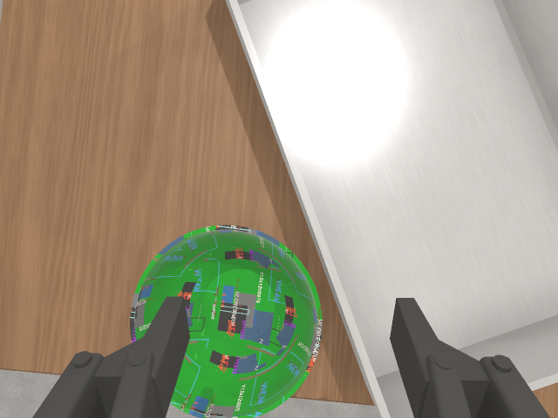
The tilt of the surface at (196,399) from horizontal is 79 degrees.
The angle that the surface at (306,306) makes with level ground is 66 degrees.
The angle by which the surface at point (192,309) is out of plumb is 45 degrees.
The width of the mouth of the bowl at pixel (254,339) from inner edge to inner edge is 12.1 cm.
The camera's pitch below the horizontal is 85 degrees.
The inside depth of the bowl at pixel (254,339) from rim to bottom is 6.1 cm.
